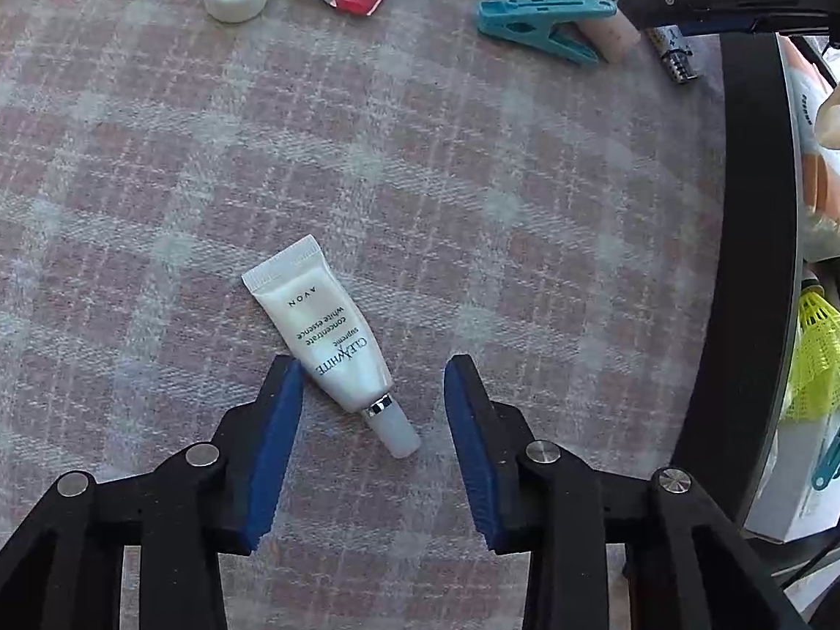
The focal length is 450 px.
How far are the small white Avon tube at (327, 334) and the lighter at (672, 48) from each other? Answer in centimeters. roughly 20.3 centimeters
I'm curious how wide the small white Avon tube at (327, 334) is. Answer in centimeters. Somewhere near 2.2 centimeters.
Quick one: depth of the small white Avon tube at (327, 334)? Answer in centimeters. 12.2 centimeters or so.
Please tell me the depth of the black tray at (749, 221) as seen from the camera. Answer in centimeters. It's roughly 15.3 centimeters from the lens.
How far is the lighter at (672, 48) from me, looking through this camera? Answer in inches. The lighter at (672, 48) sits about 6.6 inches away.
